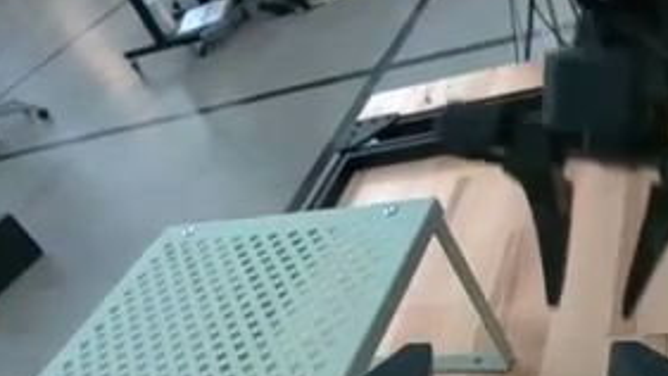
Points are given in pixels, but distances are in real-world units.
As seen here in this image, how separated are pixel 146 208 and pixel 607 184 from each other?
9.731ft

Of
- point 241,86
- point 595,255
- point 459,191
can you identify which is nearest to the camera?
point 595,255

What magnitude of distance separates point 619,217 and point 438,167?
242 millimetres

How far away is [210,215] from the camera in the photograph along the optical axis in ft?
10.334

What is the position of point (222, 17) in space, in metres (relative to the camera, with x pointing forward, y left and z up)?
(5.030, 0.670, 1.051)

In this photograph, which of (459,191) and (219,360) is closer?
(219,360)

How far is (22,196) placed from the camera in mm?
4252

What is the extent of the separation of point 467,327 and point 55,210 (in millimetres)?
3599

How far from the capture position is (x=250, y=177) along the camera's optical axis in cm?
327.3

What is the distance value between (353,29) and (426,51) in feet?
2.528

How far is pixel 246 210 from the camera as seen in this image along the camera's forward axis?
3.058 m

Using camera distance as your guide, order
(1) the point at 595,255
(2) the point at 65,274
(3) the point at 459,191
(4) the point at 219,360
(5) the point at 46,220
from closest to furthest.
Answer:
(4) the point at 219,360
(1) the point at 595,255
(3) the point at 459,191
(2) the point at 65,274
(5) the point at 46,220

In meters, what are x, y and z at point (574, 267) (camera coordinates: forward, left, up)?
(0.597, -0.193, -0.064)

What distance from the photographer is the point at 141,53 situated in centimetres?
536.0

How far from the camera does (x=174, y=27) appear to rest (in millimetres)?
5249

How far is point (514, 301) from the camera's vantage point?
0.597 m

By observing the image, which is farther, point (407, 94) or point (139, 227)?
point (139, 227)

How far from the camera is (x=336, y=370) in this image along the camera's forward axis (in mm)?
381

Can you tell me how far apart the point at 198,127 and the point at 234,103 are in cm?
21.4

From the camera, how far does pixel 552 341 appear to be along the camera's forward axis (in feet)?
1.775

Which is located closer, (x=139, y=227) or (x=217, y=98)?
(x=139, y=227)

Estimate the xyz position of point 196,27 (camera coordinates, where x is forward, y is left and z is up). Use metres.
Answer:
(5.002, 0.824, 0.981)

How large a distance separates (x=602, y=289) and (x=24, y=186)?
13.735 feet
